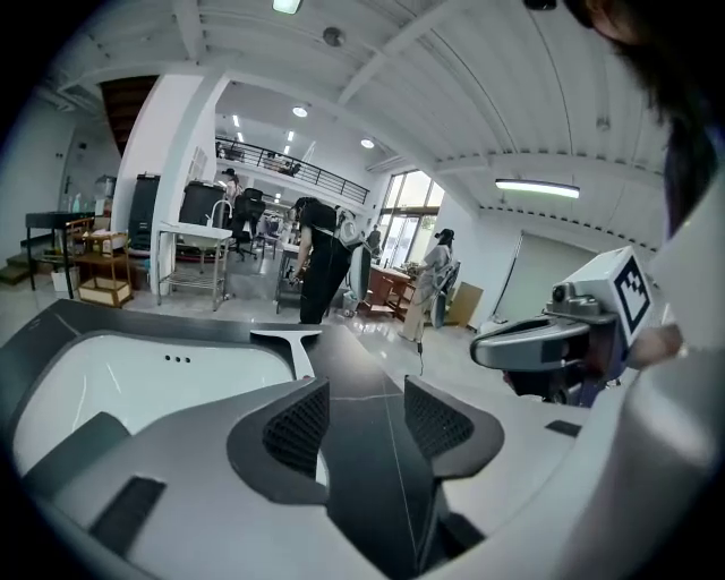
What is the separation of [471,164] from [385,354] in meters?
2.901

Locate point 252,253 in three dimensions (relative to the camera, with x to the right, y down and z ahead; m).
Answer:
(-2.043, -0.716, 2.744)

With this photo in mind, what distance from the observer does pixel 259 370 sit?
0.252m

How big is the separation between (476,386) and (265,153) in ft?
31.717

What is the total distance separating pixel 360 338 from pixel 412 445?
5.864 ft

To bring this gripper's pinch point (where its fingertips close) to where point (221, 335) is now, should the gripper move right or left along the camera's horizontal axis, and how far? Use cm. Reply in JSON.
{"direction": "left", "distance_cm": 30.4}

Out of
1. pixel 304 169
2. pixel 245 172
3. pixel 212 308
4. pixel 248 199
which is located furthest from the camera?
pixel 304 169

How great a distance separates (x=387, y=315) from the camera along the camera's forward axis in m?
2.932

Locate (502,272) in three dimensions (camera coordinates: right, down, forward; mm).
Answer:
(3024, -443, 3158)

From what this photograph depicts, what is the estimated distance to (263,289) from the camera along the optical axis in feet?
6.744

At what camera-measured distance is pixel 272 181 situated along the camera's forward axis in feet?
18.382

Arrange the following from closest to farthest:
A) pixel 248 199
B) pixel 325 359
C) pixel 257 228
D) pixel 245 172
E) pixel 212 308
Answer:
pixel 325 359 → pixel 212 308 → pixel 248 199 → pixel 257 228 → pixel 245 172

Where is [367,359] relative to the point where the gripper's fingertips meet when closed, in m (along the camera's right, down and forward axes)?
(-0.001, 0.098, 0.261)

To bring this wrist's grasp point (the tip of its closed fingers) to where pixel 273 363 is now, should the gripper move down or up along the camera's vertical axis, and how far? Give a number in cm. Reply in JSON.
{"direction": "down", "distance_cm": 7.5}

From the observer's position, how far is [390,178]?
20.949ft

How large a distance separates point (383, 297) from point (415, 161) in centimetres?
229.3

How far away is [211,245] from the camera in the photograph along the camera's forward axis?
1.302m

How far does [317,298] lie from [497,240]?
4.060m

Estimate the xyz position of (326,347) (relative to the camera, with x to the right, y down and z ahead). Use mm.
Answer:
(-85, 123, 370)

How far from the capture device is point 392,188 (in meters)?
6.382

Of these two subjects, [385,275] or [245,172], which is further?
[245,172]

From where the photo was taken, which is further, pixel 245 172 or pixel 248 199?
pixel 245 172

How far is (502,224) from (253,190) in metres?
4.886

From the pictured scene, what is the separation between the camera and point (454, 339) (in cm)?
282.4

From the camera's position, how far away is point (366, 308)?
266.2 cm

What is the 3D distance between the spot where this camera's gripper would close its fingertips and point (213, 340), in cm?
34.9

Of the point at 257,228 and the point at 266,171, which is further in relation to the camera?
the point at 266,171
